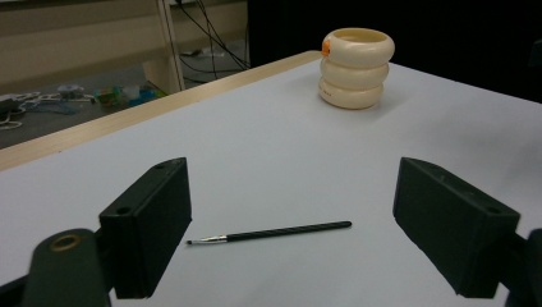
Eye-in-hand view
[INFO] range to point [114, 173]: 12.5 inches
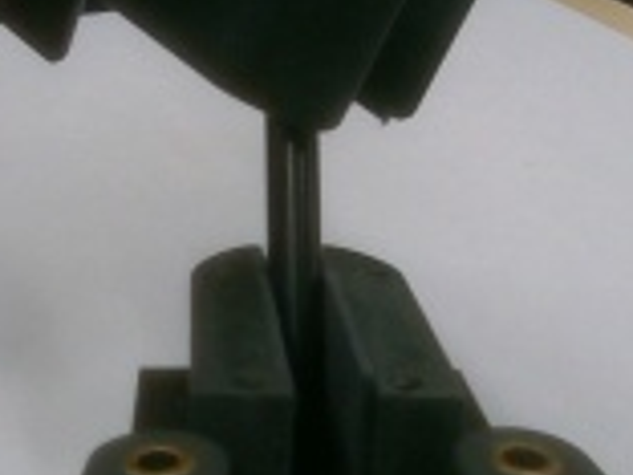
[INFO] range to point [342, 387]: 3.3 inches
